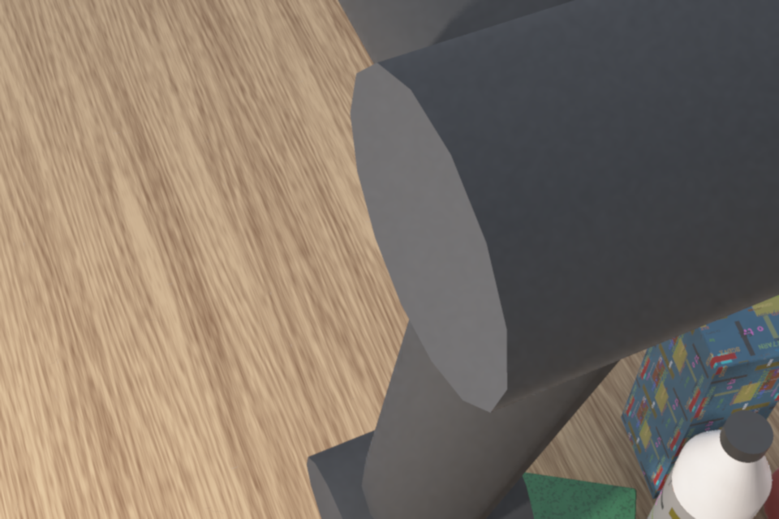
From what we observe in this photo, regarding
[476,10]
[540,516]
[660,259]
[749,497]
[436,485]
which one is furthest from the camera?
[540,516]

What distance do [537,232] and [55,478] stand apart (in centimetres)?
72.8

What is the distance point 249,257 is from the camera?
1025 millimetres

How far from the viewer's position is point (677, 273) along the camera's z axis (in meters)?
0.278

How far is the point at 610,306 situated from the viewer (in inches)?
10.81

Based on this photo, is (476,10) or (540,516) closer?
(476,10)

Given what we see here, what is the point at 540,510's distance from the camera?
2.817ft

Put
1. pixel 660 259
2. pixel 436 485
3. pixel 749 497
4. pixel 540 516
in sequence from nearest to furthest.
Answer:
pixel 660 259
pixel 436 485
pixel 749 497
pixel 540 516

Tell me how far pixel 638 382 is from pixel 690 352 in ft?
0.389

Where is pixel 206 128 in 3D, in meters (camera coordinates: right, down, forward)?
(-0.176, -0.126, 1.112)

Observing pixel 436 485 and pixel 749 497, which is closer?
pixel 436 485

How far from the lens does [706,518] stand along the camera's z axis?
2.488 feet

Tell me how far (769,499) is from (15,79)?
0.800m

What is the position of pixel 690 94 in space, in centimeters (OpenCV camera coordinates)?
(7.1, -3.9, 27.3)

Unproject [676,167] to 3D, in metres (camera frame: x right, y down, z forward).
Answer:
(0.067, -0.022, 0.269)

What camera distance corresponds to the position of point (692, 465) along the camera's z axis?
75.2cm

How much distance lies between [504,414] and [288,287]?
62.6 centimetres

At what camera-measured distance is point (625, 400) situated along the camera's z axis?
94.8 centimetres

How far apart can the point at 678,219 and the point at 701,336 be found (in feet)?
1.626

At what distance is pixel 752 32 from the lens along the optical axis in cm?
28.2

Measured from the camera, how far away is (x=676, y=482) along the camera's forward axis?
77.0cm

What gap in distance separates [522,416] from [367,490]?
0.239 metres

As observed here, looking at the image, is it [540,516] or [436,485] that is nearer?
[436,485]
